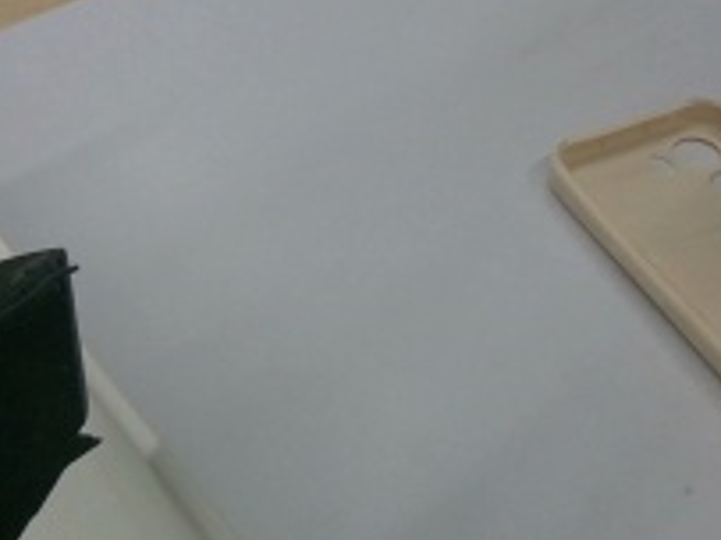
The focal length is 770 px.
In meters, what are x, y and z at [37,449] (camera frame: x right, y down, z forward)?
(-0.034, 0.019, 0.083)

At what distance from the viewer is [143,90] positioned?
0.33m

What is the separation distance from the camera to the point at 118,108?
0.32 metres

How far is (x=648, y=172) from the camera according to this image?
0.29 metres

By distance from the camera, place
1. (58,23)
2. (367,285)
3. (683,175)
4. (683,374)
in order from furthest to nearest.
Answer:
(58,23)
(683,175)
(367,285)
(683,374)

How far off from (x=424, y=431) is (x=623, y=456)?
0.178 ft

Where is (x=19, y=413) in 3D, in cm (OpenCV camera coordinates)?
(-3.4, 1.4, 7.9)

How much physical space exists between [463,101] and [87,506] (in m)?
0.21

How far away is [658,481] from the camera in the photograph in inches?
8.06

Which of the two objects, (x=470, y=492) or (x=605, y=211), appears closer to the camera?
(x=470, y=492)

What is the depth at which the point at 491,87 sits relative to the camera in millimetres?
327

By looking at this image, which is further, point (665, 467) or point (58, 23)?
point (58, 23)

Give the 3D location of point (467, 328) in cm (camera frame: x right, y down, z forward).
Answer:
(3.3, 1.8, 24.1)

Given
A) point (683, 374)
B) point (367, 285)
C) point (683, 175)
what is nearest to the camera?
point (683, 374)

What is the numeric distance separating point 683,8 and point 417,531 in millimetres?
293

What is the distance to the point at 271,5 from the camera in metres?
0.38

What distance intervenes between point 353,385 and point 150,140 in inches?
5.66

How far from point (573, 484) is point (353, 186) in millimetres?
133

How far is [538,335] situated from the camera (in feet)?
0.78

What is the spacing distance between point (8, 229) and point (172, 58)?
117 millimetres

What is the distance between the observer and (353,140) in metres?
0.30

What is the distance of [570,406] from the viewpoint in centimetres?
22.1

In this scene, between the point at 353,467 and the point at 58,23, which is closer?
the point at 353,467
